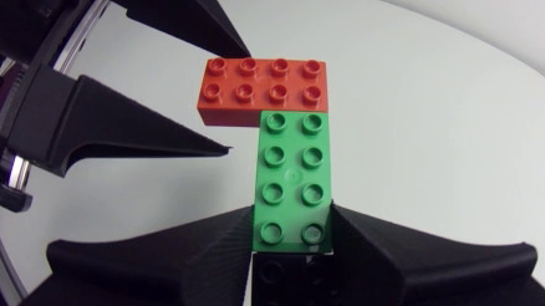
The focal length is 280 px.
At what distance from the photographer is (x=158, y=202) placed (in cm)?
30.0

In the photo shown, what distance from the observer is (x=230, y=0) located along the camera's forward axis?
591 millimetres

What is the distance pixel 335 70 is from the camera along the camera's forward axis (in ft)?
1.387

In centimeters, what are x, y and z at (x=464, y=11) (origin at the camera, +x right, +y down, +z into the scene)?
(45.2, -33.4, 49.7)

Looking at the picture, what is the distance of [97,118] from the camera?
81mm

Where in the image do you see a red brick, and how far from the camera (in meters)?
(264,86), 0.141 meters

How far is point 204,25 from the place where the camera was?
13.6cm

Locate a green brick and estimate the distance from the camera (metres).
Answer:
(291, 178), 0.122 metres

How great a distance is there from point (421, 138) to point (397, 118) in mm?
44

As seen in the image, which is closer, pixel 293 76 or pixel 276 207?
pixel 276 207

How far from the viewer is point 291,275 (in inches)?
4.13

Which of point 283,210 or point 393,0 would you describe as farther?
point 393,0

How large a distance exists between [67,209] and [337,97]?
1.316 ft

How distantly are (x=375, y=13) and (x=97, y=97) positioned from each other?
62.1 cm

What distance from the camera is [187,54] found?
46.4 cm

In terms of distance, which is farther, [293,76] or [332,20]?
[332,20]

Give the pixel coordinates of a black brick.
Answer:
(298, 301)

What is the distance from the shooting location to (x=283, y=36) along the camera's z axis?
484 millimetres

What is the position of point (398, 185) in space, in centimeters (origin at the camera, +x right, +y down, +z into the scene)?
(14.4, 3.9, 30.1)

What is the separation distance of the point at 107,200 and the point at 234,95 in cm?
25.9
